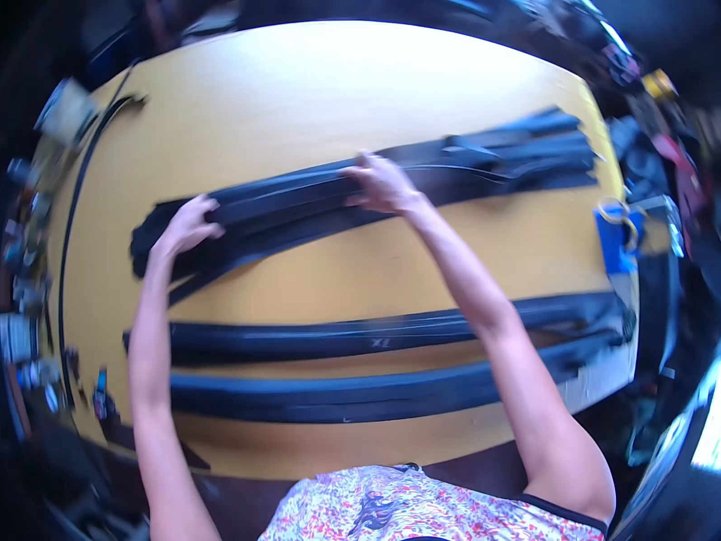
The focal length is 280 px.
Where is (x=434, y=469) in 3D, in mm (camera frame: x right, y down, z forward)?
(358, 1022, 1117)

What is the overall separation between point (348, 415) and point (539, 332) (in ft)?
1.531

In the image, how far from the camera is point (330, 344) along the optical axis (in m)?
0.515

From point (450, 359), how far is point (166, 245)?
0.543 meters

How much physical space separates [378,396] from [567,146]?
0.846 m

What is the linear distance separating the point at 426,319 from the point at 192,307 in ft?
1.549

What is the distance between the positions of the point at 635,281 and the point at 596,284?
0.904 feet

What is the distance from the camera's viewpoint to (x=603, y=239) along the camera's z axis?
22.76 inches

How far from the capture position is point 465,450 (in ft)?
1.801

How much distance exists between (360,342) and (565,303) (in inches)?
20.58

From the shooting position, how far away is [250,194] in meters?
0.474

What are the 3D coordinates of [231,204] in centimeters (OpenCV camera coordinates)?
(-24.5, -12.3, 47.1)

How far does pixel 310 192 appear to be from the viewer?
491mm

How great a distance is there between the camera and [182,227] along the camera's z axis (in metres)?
0.378

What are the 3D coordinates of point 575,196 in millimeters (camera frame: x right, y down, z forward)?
(596, -212, 585)

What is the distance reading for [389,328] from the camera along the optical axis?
0.509 metres

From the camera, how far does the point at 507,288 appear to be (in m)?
0.579

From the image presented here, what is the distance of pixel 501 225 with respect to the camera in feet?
1.885
